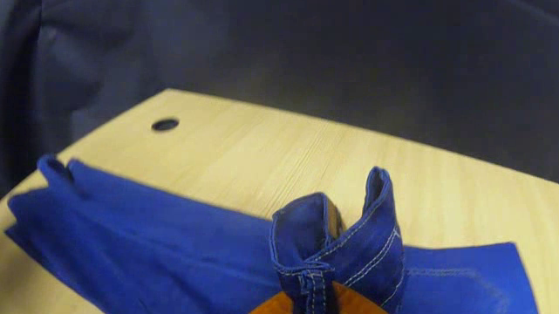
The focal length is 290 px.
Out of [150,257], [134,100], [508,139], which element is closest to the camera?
[150,257]

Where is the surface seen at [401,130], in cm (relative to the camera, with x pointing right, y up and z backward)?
(19.9, 5.1, -42.3)

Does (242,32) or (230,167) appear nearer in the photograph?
(230,167)

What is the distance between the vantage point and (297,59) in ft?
1.36

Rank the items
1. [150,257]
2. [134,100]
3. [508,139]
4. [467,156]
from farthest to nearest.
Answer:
[134,100] > [467,156] > [508,139] > [150,257]

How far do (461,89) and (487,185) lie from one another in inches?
6.63

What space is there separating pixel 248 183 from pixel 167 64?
15.07 inches

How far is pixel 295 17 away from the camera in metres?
0.36

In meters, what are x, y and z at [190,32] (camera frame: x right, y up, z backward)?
(-0.171, 0.261, -0.453)

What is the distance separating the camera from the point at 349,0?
31.2cm

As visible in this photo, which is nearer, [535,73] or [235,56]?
[535,73]

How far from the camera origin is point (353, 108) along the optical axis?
0.44m

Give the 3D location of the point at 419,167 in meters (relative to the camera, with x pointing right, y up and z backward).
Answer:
(0.204, -0.016, -0.369)

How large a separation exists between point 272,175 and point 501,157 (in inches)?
15.12

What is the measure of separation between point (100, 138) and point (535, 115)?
69.6 centimetres

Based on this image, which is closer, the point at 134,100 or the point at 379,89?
the point at 379,89

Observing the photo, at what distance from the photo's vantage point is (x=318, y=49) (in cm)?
38.8

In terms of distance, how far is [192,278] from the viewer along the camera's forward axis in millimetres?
200

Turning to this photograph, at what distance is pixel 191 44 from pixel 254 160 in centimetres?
30.2

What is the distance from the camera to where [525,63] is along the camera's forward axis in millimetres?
245

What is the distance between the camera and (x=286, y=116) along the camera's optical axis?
1.564 ft

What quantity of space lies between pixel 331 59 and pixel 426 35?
14.8 cm

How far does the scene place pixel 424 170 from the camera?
361mm
